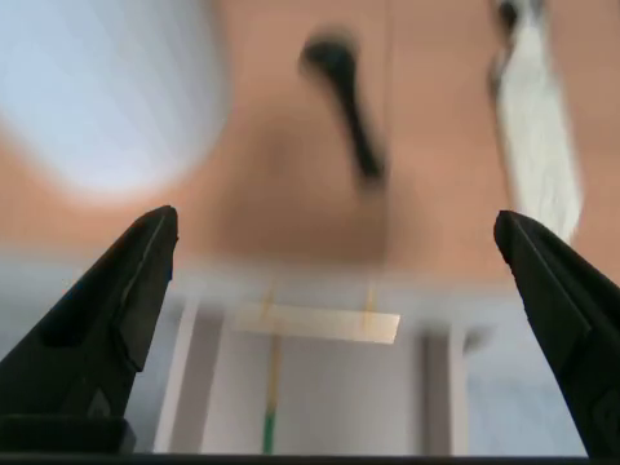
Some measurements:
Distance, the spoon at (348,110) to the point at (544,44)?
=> Between the spoon at (348,110) and the point at (544,44), the distance is 16.8 centimetres.
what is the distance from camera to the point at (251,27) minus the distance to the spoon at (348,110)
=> Subtracting the depth of the spoon at (348,110) from that of the point at (251,27) gives 5.5 centimetres.
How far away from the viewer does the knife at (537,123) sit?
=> The distance from the camera to the knife at (537,123) is 29.2 centimetres.
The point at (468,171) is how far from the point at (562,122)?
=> As the crow flies, the point at (562,122) to the point at (468,171) is 8.0 centimetres.
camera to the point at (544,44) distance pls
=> Measured from the camera, the point at (544,44) is 32.7 centimetres away.
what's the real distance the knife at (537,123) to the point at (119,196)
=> The segment joining the knife at (537,123) and the point at (119,196) has a length of 29.2 centimetres.
